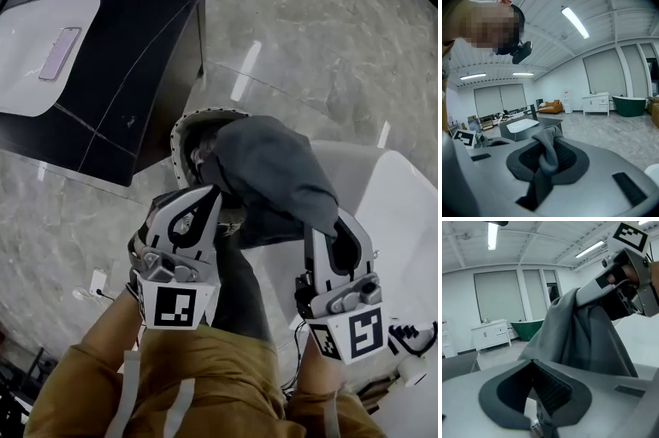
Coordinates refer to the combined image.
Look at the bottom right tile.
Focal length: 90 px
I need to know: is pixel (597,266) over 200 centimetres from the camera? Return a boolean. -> true
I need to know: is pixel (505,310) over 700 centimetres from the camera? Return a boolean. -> false
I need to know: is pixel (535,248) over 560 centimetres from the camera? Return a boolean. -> false
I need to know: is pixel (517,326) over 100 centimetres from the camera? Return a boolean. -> true
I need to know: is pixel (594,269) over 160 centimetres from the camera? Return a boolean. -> true
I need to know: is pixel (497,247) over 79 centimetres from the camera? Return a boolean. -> true
